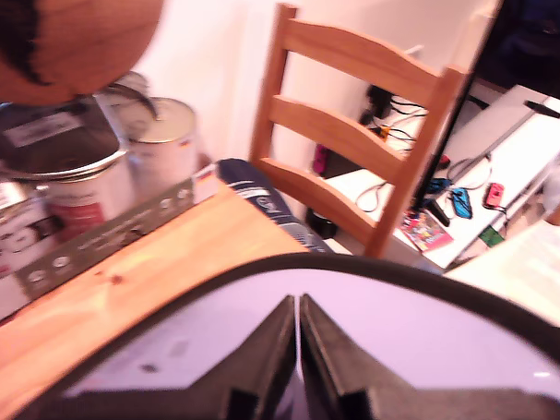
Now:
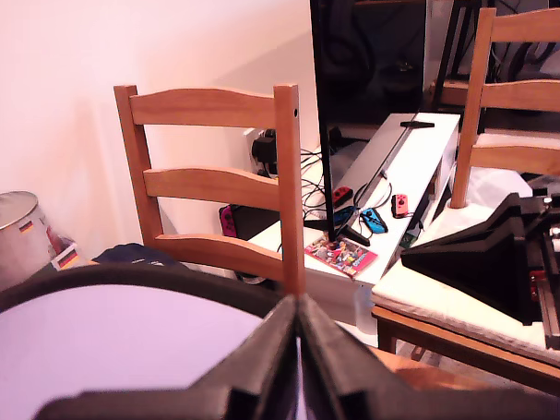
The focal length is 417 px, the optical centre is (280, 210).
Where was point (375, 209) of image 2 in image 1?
[466, 190]
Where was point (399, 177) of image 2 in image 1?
[503, 164]
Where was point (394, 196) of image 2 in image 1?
[491, 183]
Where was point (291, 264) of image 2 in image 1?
[383, 234]
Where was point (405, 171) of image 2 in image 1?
[511, 159]
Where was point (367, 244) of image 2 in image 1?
[447, 224]
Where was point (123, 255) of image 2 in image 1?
[235, 171]
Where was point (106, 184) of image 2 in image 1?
[234, 94]
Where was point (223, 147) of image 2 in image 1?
[344, 80]
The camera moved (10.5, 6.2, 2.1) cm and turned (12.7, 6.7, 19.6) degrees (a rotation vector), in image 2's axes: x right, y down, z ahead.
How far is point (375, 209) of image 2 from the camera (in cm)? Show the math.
Same point in image 1: (466, 190)
Lens distortion: small
Without the rotation = (466, 190) rotated by (-12.7, -6.7, -19.6) degrees = (409, 229)
Disparity in x = 409 - 375 = 34 px
Pixels from centre = 409 - 280 = 129 px
Depth = (focal length * move right - pixels from centre * move ahead) / disparity = (417 * 10.5 - 129 * 2.1) / 34 = (4378.5 - 270.9) / 34 = 4107.6 / 34 = 120.8 cm
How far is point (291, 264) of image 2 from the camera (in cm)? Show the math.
Same point in image 1: (383, 234)
Lens distortion: small
Without the rotation = (383, 234) rotated by (-12.7, -6.7, -19.6) degrees = (353, 297)
Disparity in x = 353 - 291 = 62 px
Pixels from centre = 353 - 280 = 73 px
Depth = (focal length * move right - pixels from centre * move ahead) / disparity = (417 * 10.5 - 73 * 2.1) / 62 = (4378.5 - 153.3) / 62 = 4225.2 / 62 = 68.1 cm
